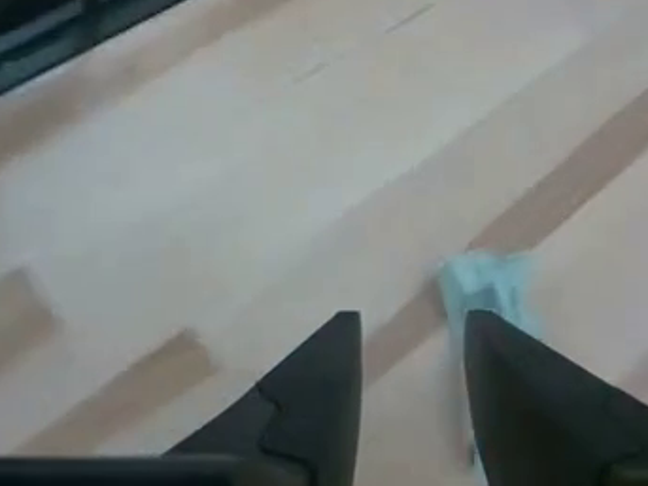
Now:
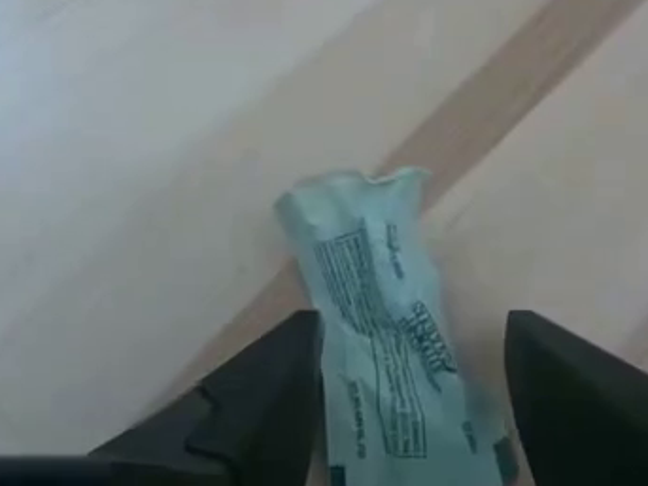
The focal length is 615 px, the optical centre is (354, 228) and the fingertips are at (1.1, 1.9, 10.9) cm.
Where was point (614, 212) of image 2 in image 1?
[632, 288]
